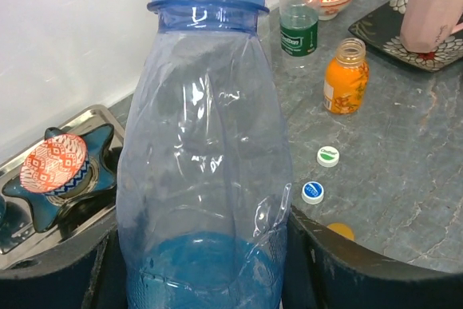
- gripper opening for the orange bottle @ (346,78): 6cm
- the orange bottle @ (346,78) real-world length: 12cm
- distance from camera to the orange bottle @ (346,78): 46cm
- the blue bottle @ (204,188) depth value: 8cm
